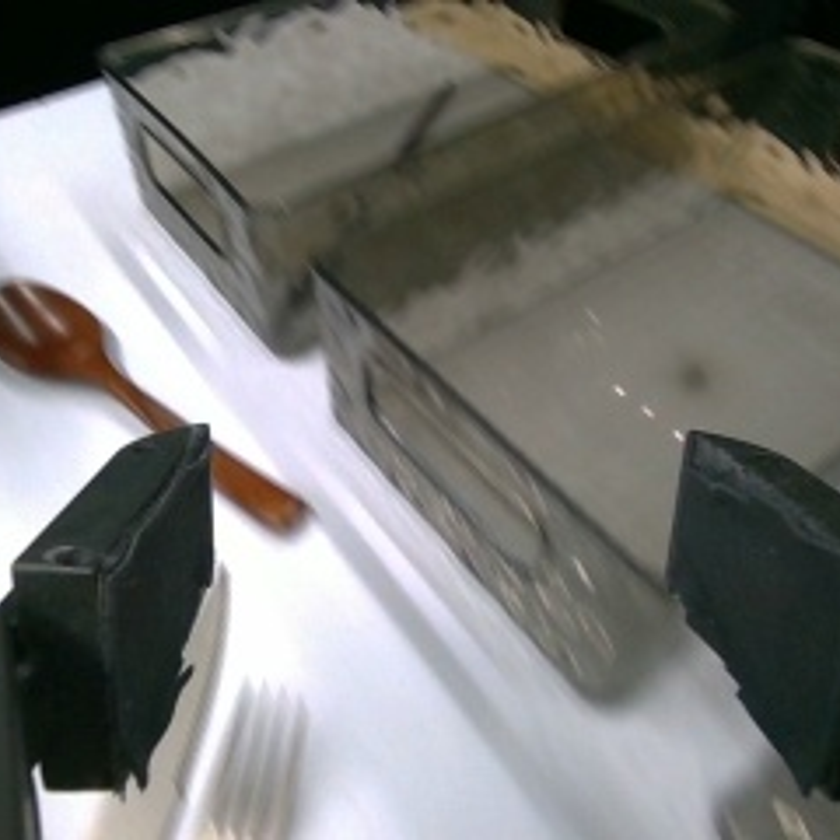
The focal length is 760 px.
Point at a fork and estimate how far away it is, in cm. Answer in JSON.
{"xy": [250, 796], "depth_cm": 20.9}
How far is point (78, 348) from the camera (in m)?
0.313
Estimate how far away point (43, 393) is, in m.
0.317
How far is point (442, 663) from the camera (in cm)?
23.2
